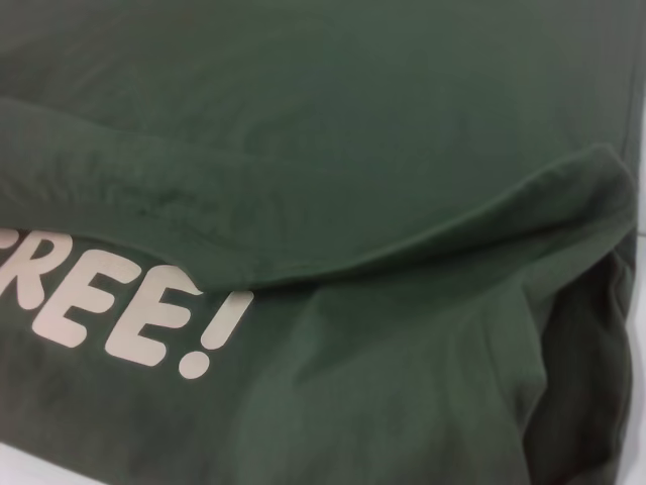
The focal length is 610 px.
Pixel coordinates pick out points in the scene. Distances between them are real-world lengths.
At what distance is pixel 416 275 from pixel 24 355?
0.611 feet

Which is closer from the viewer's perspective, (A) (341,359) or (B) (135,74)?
(A) (341,359)

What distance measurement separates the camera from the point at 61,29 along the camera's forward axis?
474mm

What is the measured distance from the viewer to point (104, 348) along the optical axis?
0.285 meters

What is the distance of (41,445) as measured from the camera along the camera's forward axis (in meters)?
0.257

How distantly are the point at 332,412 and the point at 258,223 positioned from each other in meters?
0.115

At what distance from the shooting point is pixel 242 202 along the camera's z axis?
0.335 metres

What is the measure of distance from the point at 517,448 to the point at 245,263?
0.153m

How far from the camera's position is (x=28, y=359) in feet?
0.937

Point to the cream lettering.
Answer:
(131, 307)

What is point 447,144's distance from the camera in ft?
1.131

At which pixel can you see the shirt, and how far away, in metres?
(384, 131), 0.358 metres

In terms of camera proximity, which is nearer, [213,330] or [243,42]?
[213,330]

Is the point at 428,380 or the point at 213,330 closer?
the point at 428,380

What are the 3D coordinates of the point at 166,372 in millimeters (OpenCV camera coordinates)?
(-72, 57, 273)

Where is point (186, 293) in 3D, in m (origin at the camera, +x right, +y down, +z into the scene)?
(-0.070, 0.024, 0.300)

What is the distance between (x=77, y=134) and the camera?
38.9 cm

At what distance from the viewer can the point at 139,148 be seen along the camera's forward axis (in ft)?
1.228

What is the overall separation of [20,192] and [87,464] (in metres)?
0.182
